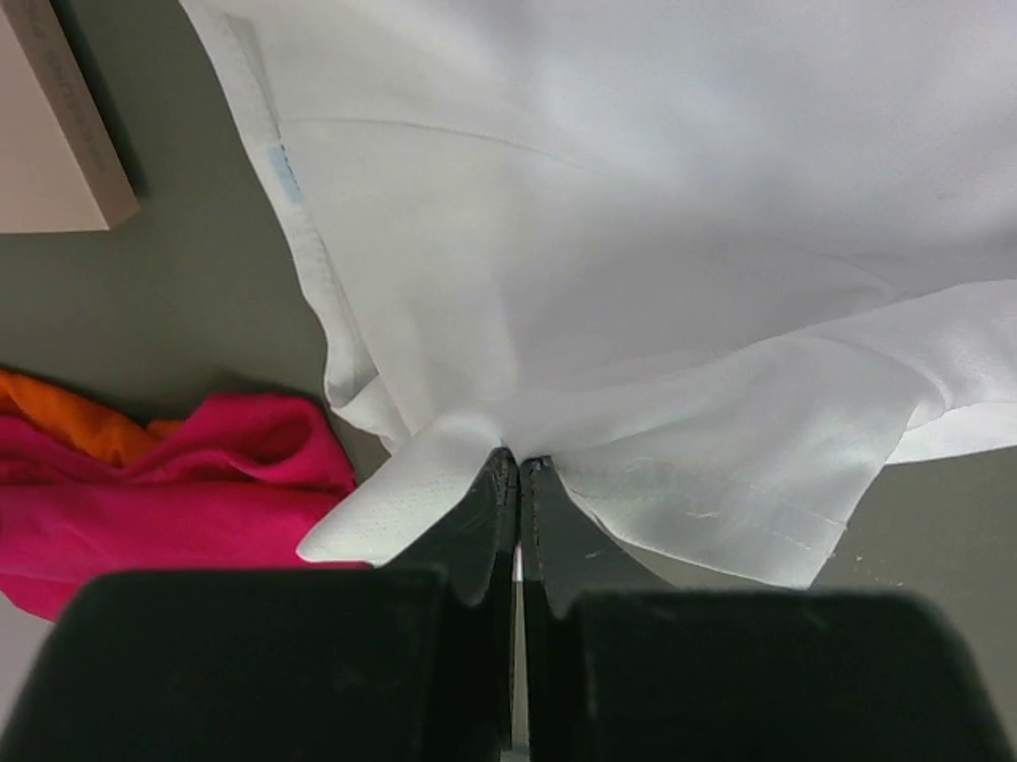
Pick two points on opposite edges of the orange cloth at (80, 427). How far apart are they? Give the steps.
Physical size ≈ 2.5 cm
Edge pixels: (75, 447), (89, 399)
Size in the image = √((89 - 75)² + (447 - 399)²) = 50 px
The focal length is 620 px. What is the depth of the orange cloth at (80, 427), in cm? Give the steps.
Distance = focal length · physical size / size in the image = 620 · 2.5 / 50 = 31.0 cm
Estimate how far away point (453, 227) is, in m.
0.202
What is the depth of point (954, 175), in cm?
15.5
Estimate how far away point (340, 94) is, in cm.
18.5
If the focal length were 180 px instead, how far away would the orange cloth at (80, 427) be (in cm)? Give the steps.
Distance = focal length · physical size / size in the image = 180 · 2.5 / 50 = 9.0 cm
